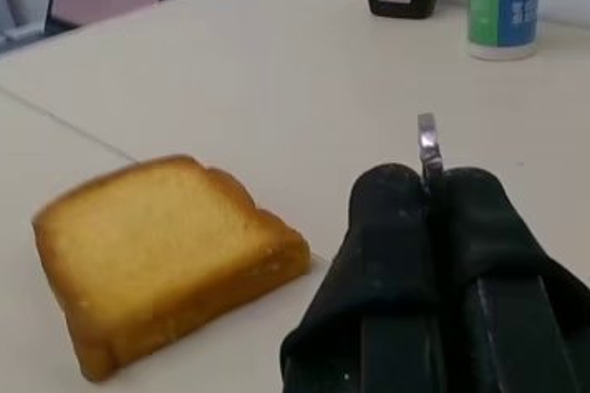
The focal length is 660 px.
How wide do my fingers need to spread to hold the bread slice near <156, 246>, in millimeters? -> 104 millimeters or so.
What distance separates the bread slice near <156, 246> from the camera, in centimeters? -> Maybe 32.1 centimeters.
